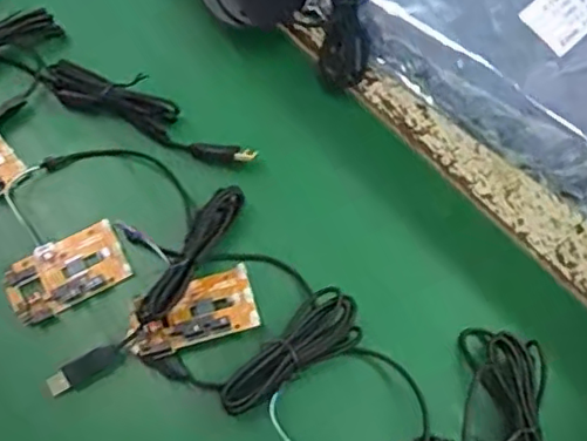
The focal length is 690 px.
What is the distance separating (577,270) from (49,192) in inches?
14.73

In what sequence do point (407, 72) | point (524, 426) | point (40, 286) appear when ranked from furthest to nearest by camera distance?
point (407, 72), point (40, 286), point (524, 426)

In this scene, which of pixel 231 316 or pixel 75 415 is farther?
pixel 75 415

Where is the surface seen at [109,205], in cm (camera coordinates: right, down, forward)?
(-13.9, -1.1, 51.9)

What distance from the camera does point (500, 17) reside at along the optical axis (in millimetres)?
479

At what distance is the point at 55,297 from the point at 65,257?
2.9 centimetres

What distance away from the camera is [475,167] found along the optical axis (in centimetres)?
48.5

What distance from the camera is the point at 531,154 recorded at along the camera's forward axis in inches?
18.85

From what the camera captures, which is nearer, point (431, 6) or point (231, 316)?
point (231, 316)

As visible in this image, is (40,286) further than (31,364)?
No

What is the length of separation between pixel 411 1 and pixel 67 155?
0.271 m

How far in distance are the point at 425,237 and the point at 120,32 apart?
0.486 m

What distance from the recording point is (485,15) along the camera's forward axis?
48.2 cm

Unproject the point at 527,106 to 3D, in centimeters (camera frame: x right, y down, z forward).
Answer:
(15.9, -7.8, 47.7)

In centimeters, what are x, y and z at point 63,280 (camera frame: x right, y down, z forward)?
(-15.5, 4.1, 46.3)

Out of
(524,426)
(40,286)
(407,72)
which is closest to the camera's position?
(524,426)

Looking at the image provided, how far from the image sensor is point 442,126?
49.6 cm

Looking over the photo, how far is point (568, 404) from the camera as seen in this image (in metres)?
0.460

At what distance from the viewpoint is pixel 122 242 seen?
0.474 metres

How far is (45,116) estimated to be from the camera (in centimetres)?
51.8

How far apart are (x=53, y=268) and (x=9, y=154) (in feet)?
0.313

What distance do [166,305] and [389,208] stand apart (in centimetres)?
18.6

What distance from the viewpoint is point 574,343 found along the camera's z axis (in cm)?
47.0
